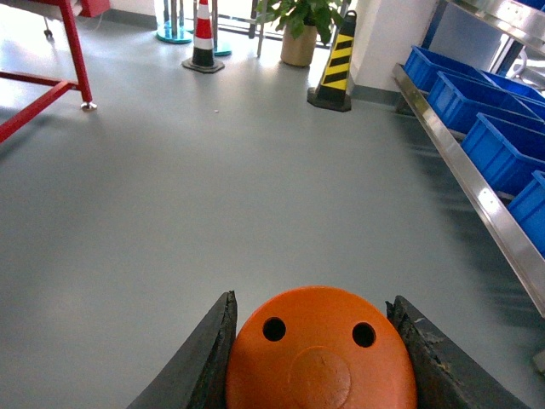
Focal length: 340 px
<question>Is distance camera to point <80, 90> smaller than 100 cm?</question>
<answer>no</answer>
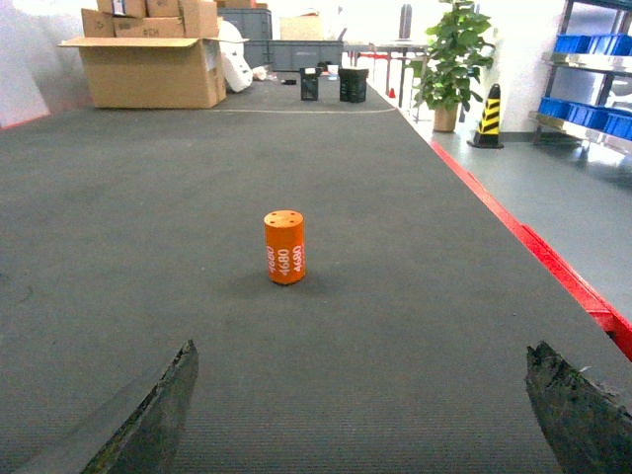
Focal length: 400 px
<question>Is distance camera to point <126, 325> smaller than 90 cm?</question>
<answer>yes</answer>
